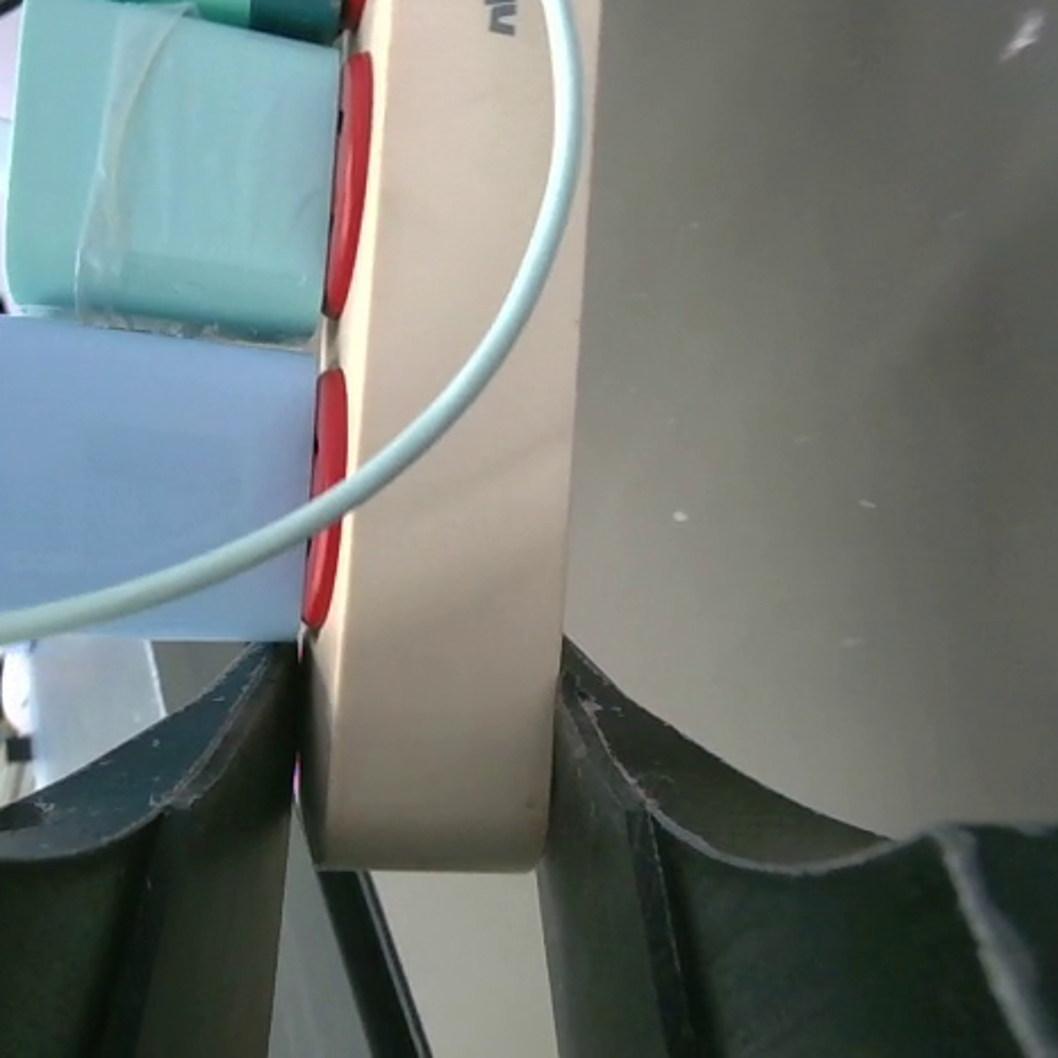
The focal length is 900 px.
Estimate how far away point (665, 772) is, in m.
0.088
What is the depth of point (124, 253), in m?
0.111
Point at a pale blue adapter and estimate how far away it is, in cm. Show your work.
Pixel: (174, 137)
Endpoints: (153, 320), (188, 17)
Size in the image = sqrt((188 - 153)^2 + (320 - 17)^2) = 305 px
Real size ≈ 3.9 cm
Depth = focal length * real size / size in the image = 900 * 3.9 / 305 = 11.5 cm
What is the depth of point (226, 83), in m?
0.114
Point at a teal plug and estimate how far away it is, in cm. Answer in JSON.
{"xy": [294, 1], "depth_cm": 11.9}
